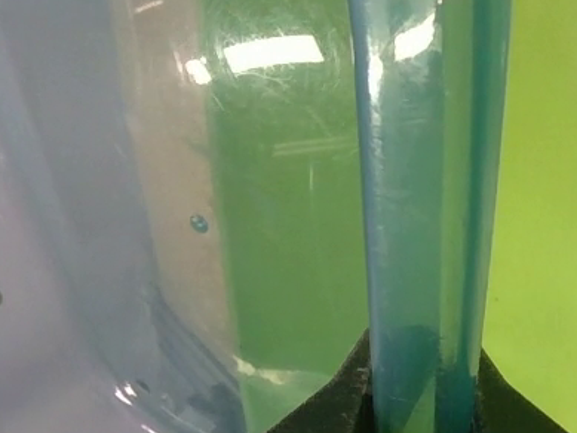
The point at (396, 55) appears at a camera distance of 9.1 centimetres.
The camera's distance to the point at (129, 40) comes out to 30.4 centimetres.
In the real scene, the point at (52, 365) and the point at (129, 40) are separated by 18.7 centimetres, point to point.
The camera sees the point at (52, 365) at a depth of 38.3 centimetres.
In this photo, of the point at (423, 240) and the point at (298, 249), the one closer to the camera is the point at (423, 240).
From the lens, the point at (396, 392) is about 9.6 centimetres away.
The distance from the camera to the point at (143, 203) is 33.3 centimetres.
